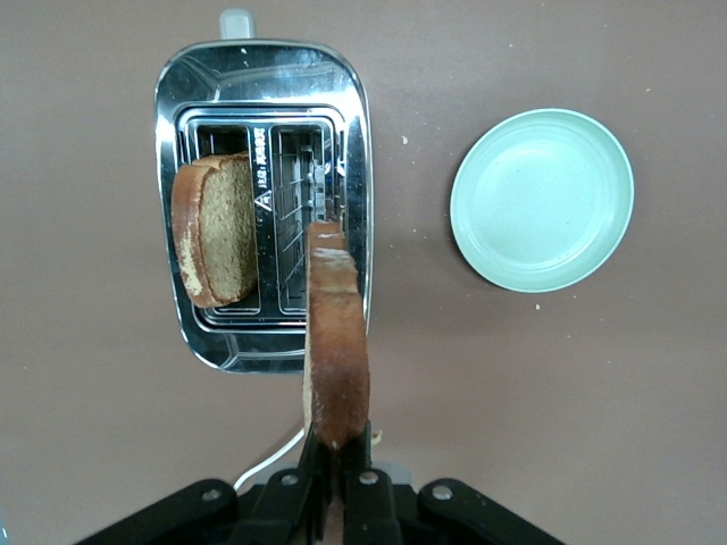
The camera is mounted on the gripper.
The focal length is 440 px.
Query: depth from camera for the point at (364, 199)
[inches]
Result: The depth is 12.5 inches.
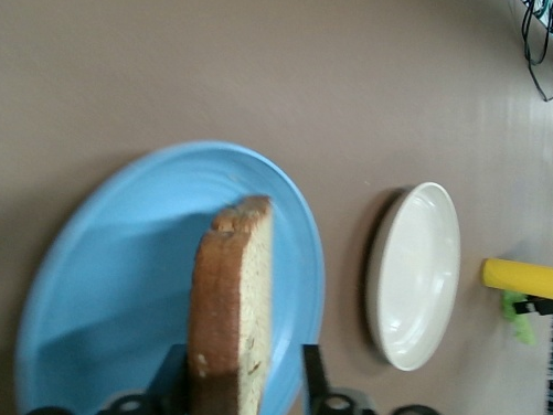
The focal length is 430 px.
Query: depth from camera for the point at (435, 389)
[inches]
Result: The depth is 22.9 inches.
